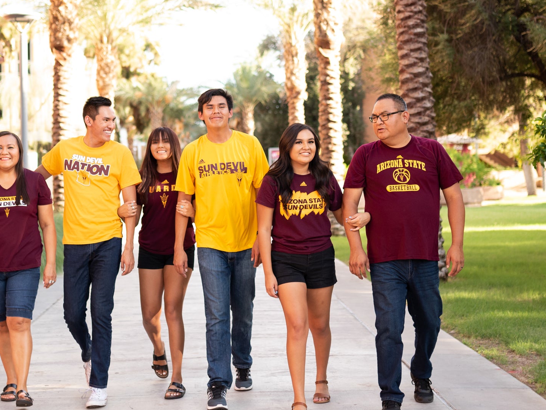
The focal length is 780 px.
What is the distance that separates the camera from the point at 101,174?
529cm

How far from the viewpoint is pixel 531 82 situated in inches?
687

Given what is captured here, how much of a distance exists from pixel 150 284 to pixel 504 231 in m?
15.6

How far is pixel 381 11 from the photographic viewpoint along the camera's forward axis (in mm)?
17937

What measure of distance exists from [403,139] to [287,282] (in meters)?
1.17

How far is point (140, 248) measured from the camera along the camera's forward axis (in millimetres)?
5570

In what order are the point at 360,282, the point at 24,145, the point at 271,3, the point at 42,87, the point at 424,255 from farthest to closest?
1. the point at 42,87
2. the point at 271,3
3. the point at 24,145
4. the point at 360,282
5. the point at 424,255

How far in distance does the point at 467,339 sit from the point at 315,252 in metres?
3.21

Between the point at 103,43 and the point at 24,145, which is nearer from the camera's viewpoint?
the point at 24,145

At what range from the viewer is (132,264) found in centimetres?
530

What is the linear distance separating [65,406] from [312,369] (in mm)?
1930

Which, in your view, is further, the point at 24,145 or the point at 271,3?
the point at 271,3

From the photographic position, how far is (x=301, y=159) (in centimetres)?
489

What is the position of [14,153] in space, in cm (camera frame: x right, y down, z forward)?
(-173, -34, 529)

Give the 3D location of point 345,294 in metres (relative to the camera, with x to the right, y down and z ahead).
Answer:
(0.97, 1.19, 10.36)

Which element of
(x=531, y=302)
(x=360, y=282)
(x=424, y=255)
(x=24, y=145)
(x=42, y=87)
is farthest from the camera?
(x=42, y=87)

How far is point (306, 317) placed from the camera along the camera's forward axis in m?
4.87

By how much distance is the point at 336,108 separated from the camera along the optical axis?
19906 mm

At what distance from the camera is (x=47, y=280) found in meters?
5.25

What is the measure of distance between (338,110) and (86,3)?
9.96 meters

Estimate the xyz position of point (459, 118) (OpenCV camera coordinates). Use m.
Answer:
(4.25, -1.96, 17.54)

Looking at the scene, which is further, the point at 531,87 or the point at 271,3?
the point at 271,3

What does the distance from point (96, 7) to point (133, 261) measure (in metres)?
22.1
